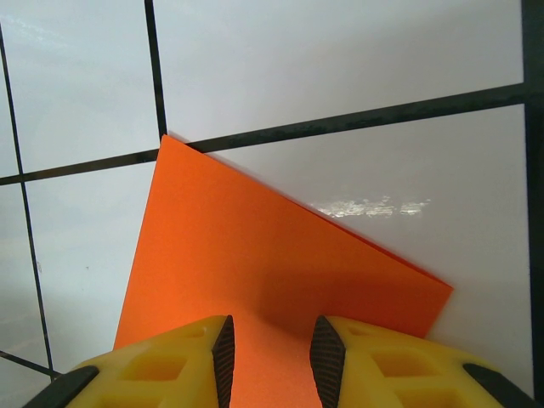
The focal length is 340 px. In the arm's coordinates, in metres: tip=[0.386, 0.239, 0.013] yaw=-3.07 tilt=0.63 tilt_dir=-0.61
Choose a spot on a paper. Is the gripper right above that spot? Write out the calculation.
Paper: pixel (255, 254)
Spot straight below the gripper: (286, 325)
Gap right in the image ≈ -0.010 m
Gap up in the image ≈ 0.020 m
Image right, in the arm's axes = (cos(yaw), sin(yaw)) = (cos(-3.07), sin(-3.07)) = (-0.997, -0.072)
Image up, in the arm's axes = (-sin(yaw), cos(yaw)) = (0.072, -0.997)
Move = gap right × image right + gap up × image up = -0.010 × (-0.997, -0.072) + 0.020 × (0.072, -0.997) = (0.011, -0.019) m
Goal = tip + move = (0.386, 0.239) + (0.011, -0.019) = (0.397, 0.220) m
Distance to move = √(0.011² + (-0.019)²) = 0.022 m
Lined up (within 0.02 m)? 0.022 ≥ 0.02, so no
